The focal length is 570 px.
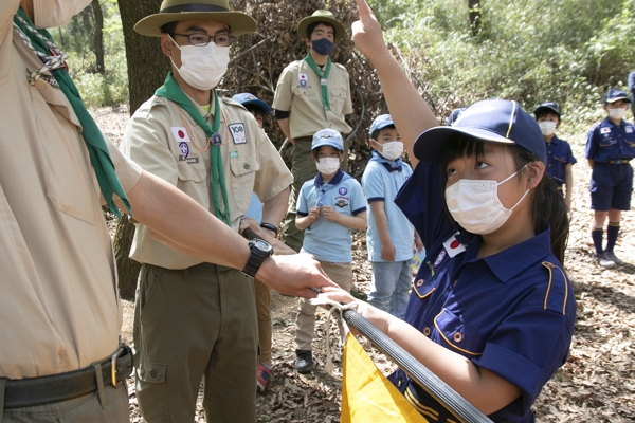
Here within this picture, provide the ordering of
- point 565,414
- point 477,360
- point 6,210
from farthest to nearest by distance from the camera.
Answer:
point 565,414 > point 477,360 > point 6,210

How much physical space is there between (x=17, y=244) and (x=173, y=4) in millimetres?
2028

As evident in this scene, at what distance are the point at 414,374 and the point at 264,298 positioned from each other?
3.14 m

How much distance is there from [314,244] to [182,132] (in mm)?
2297

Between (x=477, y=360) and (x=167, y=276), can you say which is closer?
(x=477, y=360)

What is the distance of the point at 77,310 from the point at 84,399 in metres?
0.27

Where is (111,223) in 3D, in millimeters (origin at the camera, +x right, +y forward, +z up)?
(-2835, 7812, -168)

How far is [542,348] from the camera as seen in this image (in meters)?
1.67

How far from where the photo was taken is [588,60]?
15.6m

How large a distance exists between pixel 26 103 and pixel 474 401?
5.15 feet

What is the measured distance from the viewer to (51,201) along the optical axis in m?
1.61

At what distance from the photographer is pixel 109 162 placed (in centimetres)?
179

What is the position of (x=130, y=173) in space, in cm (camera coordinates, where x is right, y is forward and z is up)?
(-67, 204, 14)

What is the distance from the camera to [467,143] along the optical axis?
1.99m

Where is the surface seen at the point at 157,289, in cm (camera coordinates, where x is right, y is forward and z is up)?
(-85, 299, -41)

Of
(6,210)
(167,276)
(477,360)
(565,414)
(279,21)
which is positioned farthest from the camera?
(279,21)

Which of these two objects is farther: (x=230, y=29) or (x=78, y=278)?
(x=230, y=29)

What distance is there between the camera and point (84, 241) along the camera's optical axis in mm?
1689

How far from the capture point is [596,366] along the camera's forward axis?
5.17 meters

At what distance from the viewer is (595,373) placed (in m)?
5.05

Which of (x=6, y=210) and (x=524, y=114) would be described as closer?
(x=6, y=210)

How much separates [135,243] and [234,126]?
86cm

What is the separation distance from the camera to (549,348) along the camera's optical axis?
1.68 m
